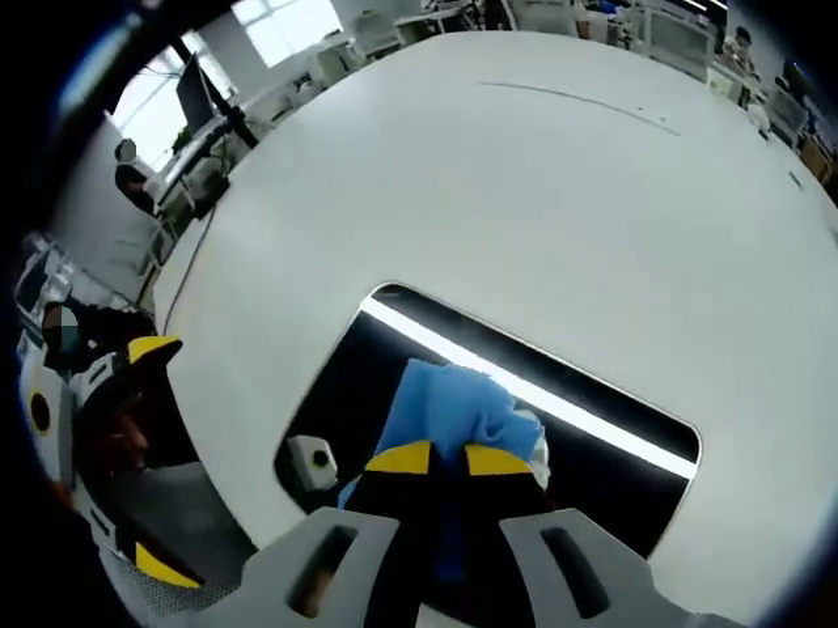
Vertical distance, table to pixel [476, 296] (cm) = 0.0
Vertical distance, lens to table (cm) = 14.9
